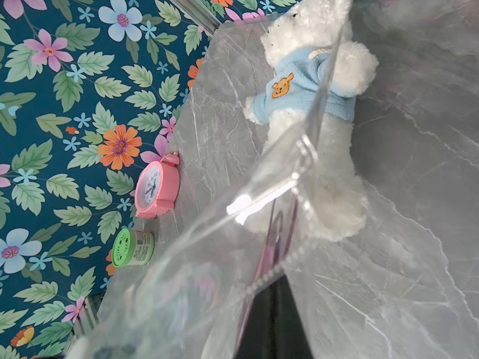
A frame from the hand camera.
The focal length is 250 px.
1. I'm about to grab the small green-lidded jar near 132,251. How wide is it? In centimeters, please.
About 8.2cm, judging by the image.
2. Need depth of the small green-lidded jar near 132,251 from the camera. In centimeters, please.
About 48.7cm from the camera.
